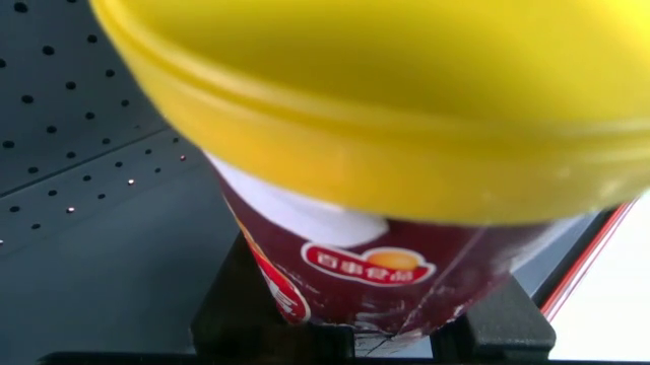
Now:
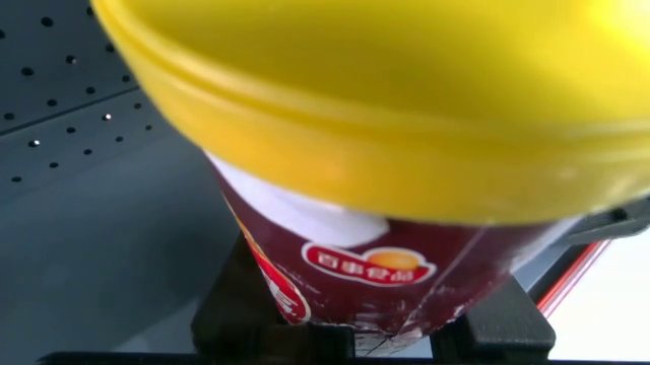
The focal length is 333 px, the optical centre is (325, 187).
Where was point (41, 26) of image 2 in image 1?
[64, 90]
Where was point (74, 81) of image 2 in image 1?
[91, 134]
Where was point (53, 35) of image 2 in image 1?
[75, 97]
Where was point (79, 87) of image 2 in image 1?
[96, 139]
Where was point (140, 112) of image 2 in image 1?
[151, 156]
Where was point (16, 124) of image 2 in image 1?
[37, 175]
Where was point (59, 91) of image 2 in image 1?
[78, 144]
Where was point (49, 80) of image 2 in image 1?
[69, 135]
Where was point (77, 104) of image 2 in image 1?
[93, 155]
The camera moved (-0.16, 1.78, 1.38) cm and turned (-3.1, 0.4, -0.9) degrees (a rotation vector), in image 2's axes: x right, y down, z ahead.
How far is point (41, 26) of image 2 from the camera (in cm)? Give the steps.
Same point in image 1: (64, 90)
Lens distortion: small
With the camera's turn undone = (64, 90) rotated by (3.1, -0.4, 0.9) degrees = (57, 65)
Shift in y = 65 − 26 = 39 px
Pixels from centre = 65 − 187 = -122 px
Depth = (focal length × move down − pixels from centre × move ahead) / shift = (333 × 1.78 − (-122) × 1.38) / 39 = (592.74 − (-168.36)) / 39 = 761.1 / 39 = 19.5 cm
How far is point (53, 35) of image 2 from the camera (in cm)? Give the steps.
Same point in image 1: (75, 97)
Lens distortion: small
With the camera's turn undone = (75, 97) rotated by (3.1, -0.4, 0.9) degrees = (69, 73)
Shift in y = 73 − 35 = 38 px
Pixels from centre = 73 − 187 = -114 px
Depth = (focal length × move down − pixels from centre × move ahead) / shift = (333 × 1.78 − (-114) × 1.38) / 38 = (592.74 − (-157.32)) / 38 = 750.06 / 38 = 19.7 cm
